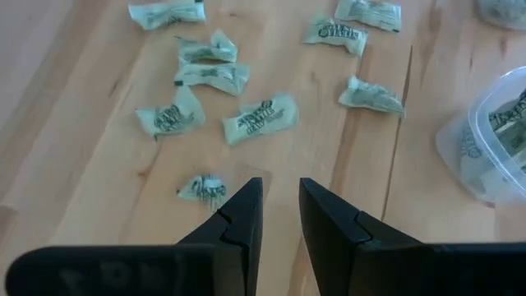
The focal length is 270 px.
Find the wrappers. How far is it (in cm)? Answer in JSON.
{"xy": [259, 117], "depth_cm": 20.8}
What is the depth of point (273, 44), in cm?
23.0
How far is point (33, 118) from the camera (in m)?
0.20
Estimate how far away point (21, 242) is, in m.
0.18
